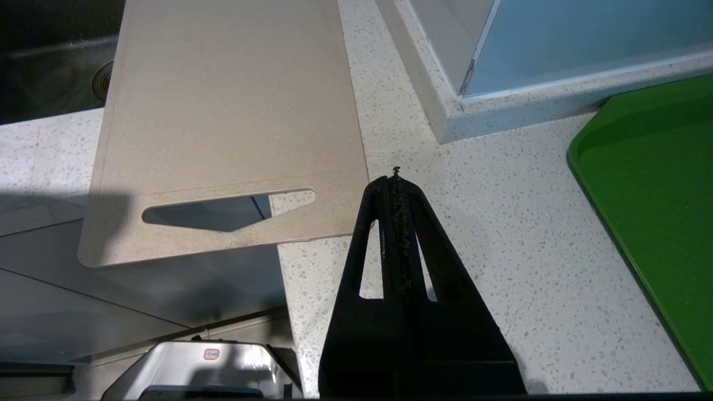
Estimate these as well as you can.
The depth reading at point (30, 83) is 66.3 cm.
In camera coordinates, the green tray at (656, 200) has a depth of 32.8 cm.
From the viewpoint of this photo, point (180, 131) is 35.4 cm away.
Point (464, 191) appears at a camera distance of 33.0 cm.
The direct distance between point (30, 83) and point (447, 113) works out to 77.7 cm.
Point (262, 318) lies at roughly 111.8 cm from the camera.
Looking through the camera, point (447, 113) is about 31.7 cm away.
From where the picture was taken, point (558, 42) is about 29.0 cm away.
